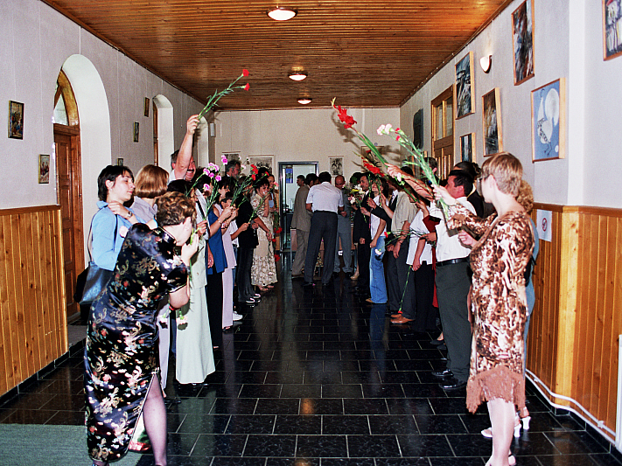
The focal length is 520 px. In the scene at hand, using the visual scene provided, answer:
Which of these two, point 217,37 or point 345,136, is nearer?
point 217,37

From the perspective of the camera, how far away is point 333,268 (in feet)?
31.0

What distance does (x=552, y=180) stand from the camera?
12.4 ft

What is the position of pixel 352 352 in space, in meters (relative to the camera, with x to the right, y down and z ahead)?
(0.41, 1.16, 5.03)

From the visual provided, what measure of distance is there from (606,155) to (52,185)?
463 centimetres

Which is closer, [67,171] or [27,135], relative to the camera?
[27,135]

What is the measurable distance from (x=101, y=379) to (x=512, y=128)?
422cm

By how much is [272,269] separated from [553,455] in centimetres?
575

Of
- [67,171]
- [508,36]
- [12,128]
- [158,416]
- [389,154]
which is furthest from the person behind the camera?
[389,154]

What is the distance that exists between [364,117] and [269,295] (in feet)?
21.4

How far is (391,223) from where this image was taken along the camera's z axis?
20.6 feet

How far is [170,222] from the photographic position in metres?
2.63

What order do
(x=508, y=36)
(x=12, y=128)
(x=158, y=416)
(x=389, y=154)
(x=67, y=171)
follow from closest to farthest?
1. (x=158, y=416)
2. (x=12, y=128)
3. (x=508, y=36)
4. (x=67, y=171)
5. (x=389, y=154)

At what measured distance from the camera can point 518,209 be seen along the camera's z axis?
8.61 ft

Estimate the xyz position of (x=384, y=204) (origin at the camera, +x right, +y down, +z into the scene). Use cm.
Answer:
(92, -36, 648)

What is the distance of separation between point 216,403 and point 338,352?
154cm

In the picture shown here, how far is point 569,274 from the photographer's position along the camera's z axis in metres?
3.51

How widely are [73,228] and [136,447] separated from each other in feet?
12.4

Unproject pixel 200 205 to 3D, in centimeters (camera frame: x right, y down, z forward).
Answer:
(-94, -23, 442)

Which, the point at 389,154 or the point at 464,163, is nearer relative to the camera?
the point at 464,163

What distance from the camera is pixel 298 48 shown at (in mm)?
6859

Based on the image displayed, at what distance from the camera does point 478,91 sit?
6.20 metres

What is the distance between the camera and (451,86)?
24.1 feet
